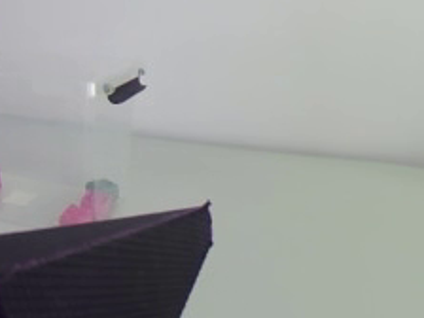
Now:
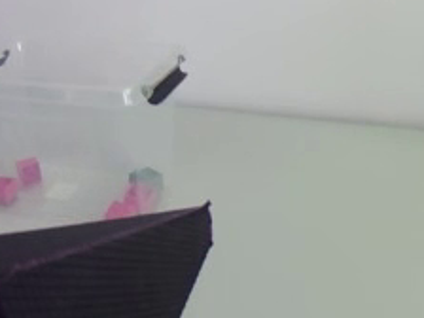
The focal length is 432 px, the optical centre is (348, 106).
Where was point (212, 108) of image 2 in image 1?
[163, 138]
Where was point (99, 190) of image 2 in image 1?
[56, 198]
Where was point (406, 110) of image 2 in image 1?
[353, 143]
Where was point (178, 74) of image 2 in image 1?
[137, 85]
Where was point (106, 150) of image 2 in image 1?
[65, 151]
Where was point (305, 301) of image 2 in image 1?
[254, 303]
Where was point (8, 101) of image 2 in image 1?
out of view
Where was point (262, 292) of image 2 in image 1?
[211, 294]
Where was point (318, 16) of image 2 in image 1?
[268, 51]
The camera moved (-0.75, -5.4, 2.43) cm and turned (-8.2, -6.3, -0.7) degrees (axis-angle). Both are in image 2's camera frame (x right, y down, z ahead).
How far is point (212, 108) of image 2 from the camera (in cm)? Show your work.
Match in image 1: (163, 138)
Lens distortion: too large to triangulate
Estimated depth ≈ 78.4 cm
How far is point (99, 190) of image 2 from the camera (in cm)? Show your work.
Match in image 1: (56, 198)
Lens distortion: too large to triangulate
Estimated depth ≈ 38.5 cm
